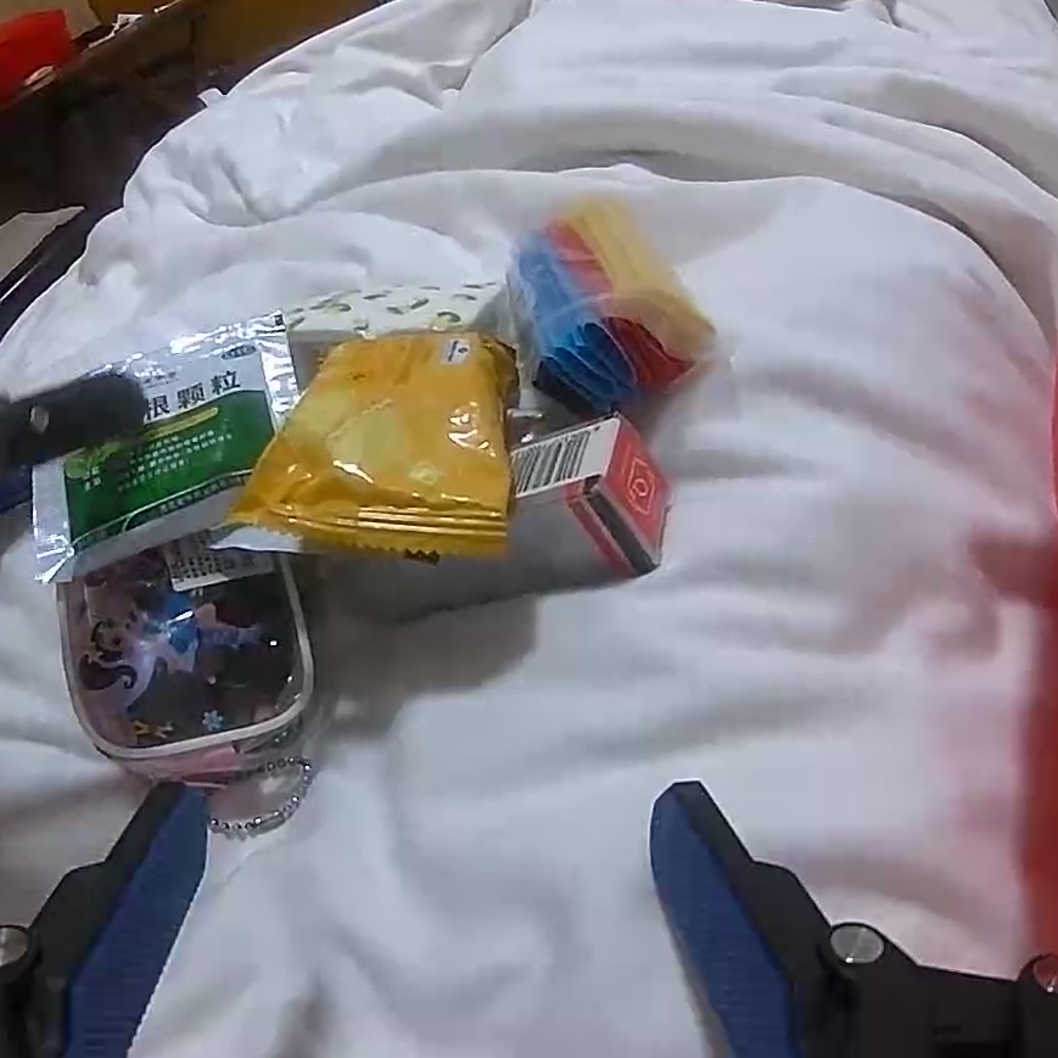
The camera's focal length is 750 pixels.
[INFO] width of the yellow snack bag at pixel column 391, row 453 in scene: 5.5 centimetres
